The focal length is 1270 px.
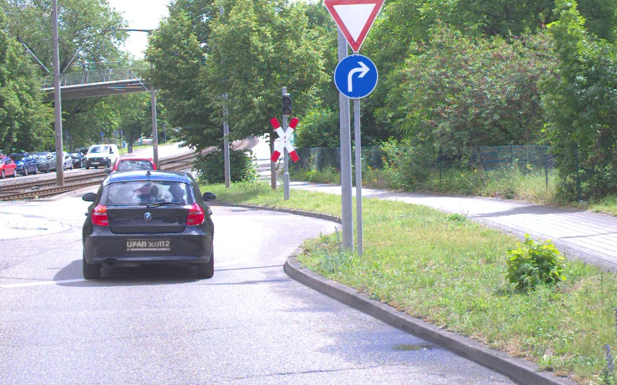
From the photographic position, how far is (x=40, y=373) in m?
9.55

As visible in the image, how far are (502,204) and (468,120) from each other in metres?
5.41

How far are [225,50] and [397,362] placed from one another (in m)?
29.9

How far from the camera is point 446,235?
21005mm

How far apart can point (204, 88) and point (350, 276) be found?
32.2 meters

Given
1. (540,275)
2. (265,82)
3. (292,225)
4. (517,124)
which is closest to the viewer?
(540,275)

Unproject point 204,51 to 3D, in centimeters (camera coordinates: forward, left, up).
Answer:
(4670, 383, 517)

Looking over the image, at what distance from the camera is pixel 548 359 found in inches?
347

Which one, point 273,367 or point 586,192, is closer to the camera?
point 273,367

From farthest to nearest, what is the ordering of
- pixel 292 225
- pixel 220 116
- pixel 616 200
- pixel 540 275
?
pixel 220 116
pixel 292 225
pixel 616 200
pixel 540 275

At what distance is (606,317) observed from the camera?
10.5 m

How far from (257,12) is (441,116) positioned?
21.4 feet

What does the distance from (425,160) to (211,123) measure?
42.8 feet

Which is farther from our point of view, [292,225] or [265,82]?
[265,82]

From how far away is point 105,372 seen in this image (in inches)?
380

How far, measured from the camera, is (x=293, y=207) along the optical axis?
33.8m

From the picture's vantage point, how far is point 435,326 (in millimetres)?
11243

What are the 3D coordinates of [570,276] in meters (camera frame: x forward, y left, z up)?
(13.23, -2.74, -0.88)

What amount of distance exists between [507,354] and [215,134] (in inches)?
1513

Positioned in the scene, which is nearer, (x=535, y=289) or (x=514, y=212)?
(x=535, y=289)

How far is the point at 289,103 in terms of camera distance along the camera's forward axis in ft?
125

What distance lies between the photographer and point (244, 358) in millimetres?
10289

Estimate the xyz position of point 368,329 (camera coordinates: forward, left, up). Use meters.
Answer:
(11.85, -0.56, -1.28)
